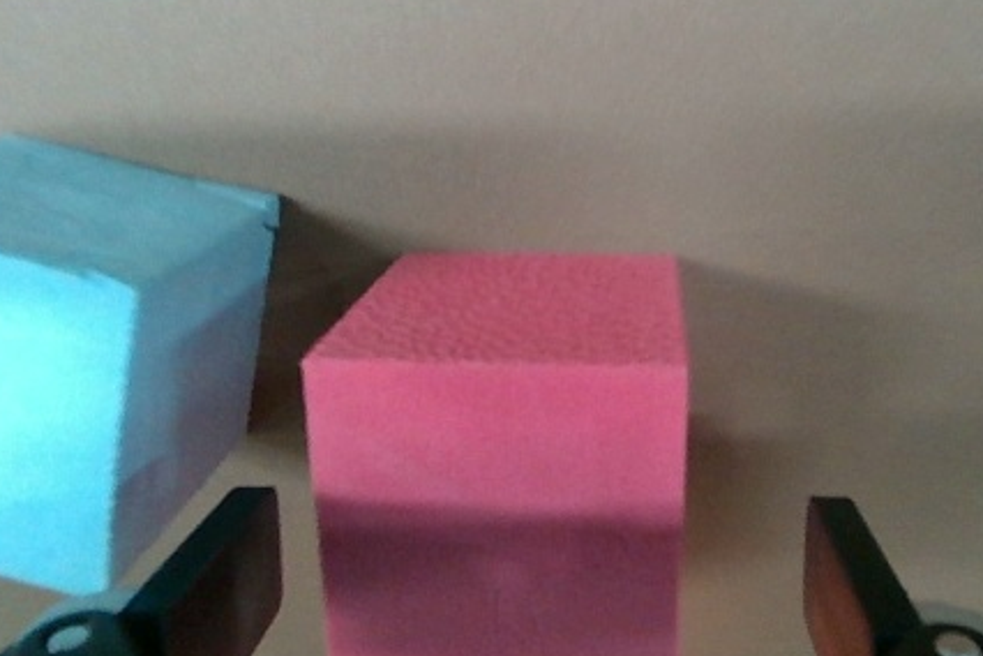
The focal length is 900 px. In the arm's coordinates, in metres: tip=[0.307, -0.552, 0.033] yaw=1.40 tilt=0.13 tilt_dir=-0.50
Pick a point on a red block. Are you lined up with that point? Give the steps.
Red block: pixel (501, 449)
Going straight down, the gripper lands at: (544, 540)
Gap right in the picture ≈ -0.002 m
Gap up in the picture ≈ 0.031 m
Picture right, in the arm's axes = (cos(yaw), sin(yaw)) = (cos(1.40), sin(1.40)) = (0.170, 0.985)
Picture up, in the arm's axes = (-sin(yaw), cos(yaw)) = (-0.985, 0.170)
Move = gap right * picture right + gap up * picture up = -0.002 * (0.170, 0.985) + 0.031 * (-0.985, 0.170) = (-0.031, 0.003) m
Goal = tip + move = (0.307, -0.552) + (-0.031, 0.003) = (0.276, -0.549) m
Distance to move = sqrt((-0.031)^2 + 0.003^2) = 0.031 m
Lined up (within 0.02 m)? 0.031 >= 0.02, so no
